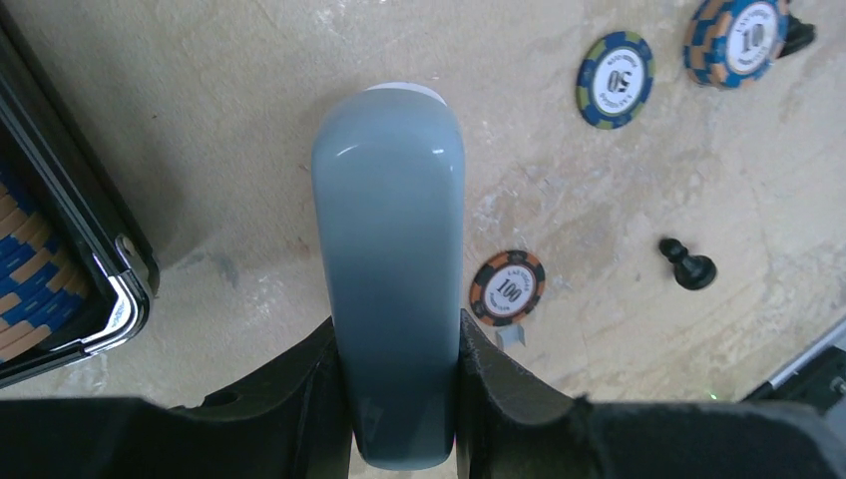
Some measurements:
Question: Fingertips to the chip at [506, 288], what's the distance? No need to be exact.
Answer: Approximately 7 cm.

